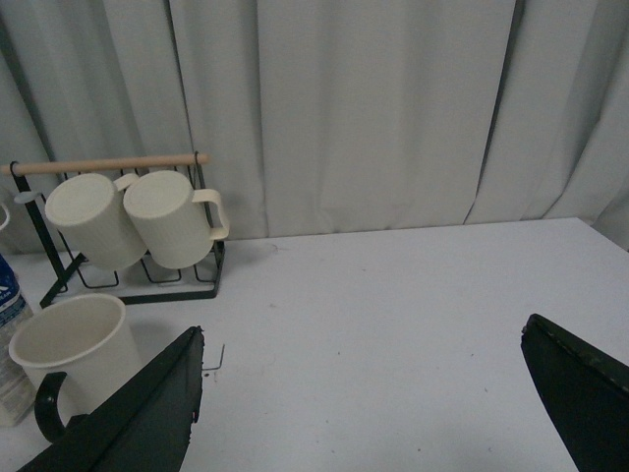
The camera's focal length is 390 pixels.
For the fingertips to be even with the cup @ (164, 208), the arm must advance 30.7cm.
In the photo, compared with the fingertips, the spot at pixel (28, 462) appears lower.
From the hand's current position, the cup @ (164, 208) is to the left.
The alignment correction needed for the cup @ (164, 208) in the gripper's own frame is 17.2cm to the left and 11.3cm down.
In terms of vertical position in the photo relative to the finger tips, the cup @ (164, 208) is further up.
